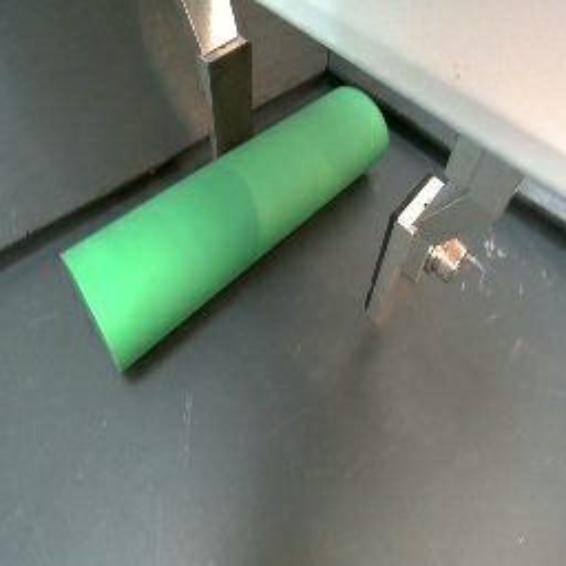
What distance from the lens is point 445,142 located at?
0.196 metres

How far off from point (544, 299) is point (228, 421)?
0.148 metres

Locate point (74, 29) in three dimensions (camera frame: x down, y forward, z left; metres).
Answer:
(-0.086, 0.153, 0.091)

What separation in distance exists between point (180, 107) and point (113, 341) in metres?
0.110

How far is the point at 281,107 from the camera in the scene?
22.2 cm

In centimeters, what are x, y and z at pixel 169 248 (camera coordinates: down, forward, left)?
(-1.0, 12.0, 3.7)

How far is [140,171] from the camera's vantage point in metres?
0.172

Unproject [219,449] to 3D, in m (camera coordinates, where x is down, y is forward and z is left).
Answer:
(0.041, 0.115, 0.019)

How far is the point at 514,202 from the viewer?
7.27 inches

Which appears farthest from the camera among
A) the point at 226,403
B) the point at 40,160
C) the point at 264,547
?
the point at 40,160

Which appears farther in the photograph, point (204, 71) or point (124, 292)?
point (204, 71)

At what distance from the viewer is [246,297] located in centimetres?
14.7

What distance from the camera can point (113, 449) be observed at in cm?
11.3

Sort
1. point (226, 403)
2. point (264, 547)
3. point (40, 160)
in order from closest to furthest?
point (264, 547)
point (226, 403)
point (40, 160)

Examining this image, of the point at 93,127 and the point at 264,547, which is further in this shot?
the point at 93,127

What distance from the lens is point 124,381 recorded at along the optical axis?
12.5 cm

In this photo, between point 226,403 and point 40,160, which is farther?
point 40,160

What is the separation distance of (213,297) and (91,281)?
4.9 centimetres

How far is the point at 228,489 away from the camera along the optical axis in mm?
109

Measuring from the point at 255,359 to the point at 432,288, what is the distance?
0.084 metres

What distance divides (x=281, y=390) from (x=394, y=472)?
43 millimetres

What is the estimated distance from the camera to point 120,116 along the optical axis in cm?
16.5

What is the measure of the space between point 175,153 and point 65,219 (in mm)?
58
